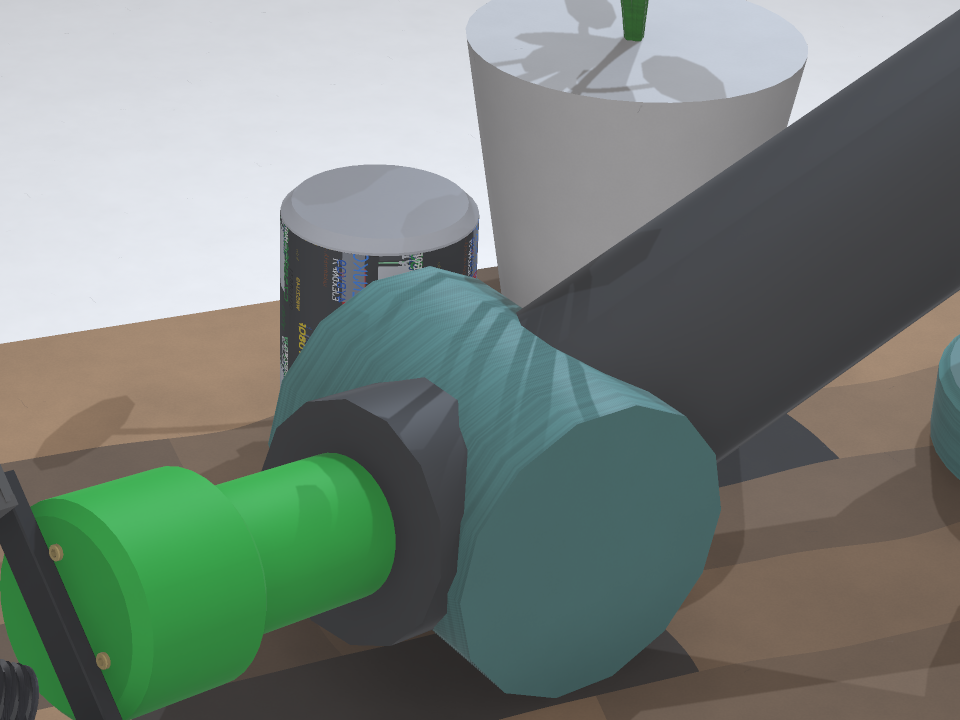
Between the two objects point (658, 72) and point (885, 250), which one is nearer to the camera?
point (885, 250)

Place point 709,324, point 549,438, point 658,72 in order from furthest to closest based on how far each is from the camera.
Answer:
point 658,72 → point 709,324 → point 549,438

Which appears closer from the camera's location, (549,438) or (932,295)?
(549,438)

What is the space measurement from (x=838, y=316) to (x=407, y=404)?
155mm

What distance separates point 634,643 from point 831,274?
0.142 meters

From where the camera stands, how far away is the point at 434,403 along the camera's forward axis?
0.767 metres

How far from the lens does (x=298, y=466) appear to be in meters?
0.748

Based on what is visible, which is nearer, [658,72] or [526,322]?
[526,322]

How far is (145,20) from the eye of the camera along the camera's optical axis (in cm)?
351.4

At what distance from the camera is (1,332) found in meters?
2.642

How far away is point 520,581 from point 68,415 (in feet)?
0.872

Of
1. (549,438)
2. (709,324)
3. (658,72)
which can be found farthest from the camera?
(658,72)

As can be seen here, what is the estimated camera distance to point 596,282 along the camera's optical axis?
810 mm

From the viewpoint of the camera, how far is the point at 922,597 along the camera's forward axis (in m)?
0.863

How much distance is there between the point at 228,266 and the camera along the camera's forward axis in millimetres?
2809

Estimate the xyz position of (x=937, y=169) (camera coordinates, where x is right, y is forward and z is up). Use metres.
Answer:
(0.157, 0.814, 0.065)

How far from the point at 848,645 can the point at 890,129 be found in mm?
181

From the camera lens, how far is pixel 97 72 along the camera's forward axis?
3327 millimetres

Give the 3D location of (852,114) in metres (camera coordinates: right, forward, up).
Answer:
(0.130, 0.828, 0.086)

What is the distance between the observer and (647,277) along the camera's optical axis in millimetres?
803

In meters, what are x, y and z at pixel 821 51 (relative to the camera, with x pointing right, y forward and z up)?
(0.505, 3.514, 0.456)

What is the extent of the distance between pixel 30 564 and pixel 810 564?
32.0cm

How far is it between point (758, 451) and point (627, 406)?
20.3cm
